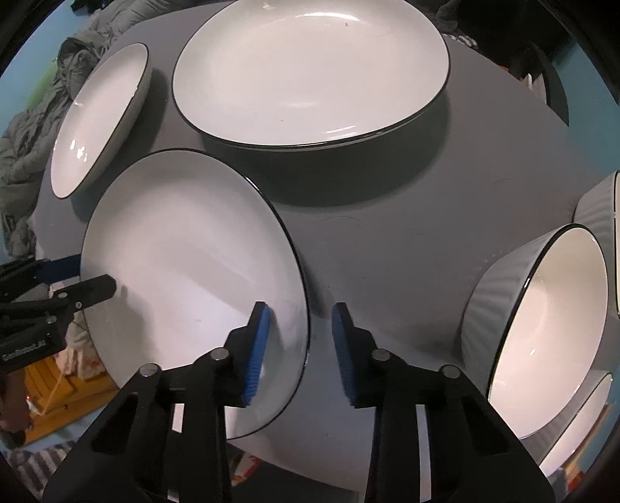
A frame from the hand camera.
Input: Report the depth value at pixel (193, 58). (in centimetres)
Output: 12.5
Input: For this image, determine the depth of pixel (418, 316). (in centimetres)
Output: 14.1
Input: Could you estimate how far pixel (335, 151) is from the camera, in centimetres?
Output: 14.8
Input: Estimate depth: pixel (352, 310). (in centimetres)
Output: 14.8
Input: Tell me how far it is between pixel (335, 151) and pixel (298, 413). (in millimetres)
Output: 190
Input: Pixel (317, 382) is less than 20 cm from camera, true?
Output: Yes.
